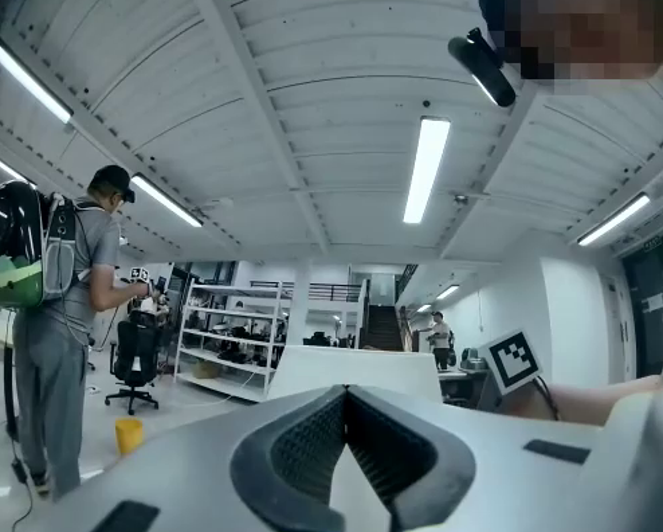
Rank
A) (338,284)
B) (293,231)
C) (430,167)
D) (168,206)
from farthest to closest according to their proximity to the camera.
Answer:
(338,284) > (293,231) > (168,206) > (430,167)

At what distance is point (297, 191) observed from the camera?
84.76 inches

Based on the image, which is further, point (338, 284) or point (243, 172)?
point (338, 284)

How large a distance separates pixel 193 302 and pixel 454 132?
14.591 ft

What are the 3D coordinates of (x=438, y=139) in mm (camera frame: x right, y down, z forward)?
(698, -872, 1172)

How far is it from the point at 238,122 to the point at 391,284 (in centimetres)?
489.7

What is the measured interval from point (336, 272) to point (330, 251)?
192.5 centimetres

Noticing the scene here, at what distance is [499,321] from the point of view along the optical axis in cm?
269.2

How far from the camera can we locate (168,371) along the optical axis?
3.003 m

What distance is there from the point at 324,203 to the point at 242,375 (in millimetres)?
3422

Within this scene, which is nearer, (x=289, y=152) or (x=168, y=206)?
(x=289, y=152)

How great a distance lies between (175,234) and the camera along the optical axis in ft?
11.874

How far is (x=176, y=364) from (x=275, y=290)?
226.4 cm

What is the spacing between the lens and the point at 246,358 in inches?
115.65

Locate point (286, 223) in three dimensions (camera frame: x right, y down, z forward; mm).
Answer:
(-708, -673, 3184)

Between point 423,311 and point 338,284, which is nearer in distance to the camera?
point 423,311

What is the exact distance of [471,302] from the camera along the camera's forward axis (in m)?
3.708

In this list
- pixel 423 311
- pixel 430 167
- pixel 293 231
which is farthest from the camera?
pixel 423 311

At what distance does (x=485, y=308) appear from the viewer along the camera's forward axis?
319.6 centimetres

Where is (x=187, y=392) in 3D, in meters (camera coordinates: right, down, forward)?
(-2.245, 1.870, 2.392)

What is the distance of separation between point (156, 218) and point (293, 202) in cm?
269.7

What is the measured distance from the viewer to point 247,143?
185.1 cm

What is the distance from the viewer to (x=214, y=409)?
2.108 meters
